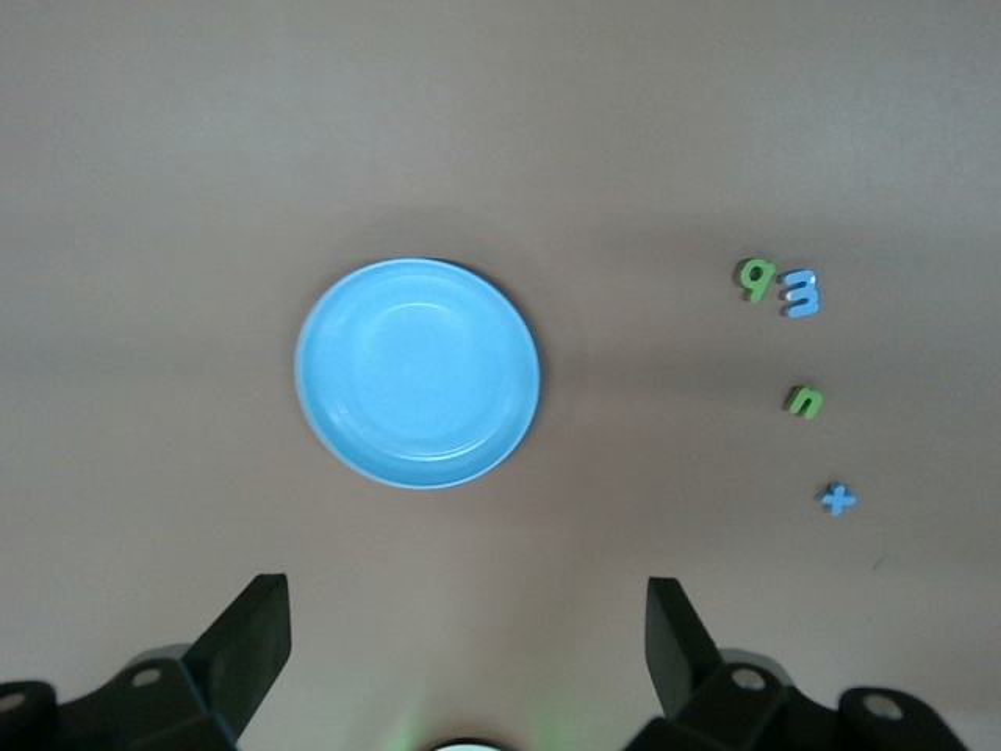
Operator: For this image, determine the depth of the blue plate at (415,355).
A) 87.6 centimeters
B) 51.4 centimeters
Robot: B) 51.4 centimeters
Operator: Ignore everything else; how wide is the blue plate at (415,355)?
A) 29.3 centimeters
B) 19.9 centimeters
C) 13.6 centimeters
D) 9.2 centimeters
Robot: B) 19.9 centimeters
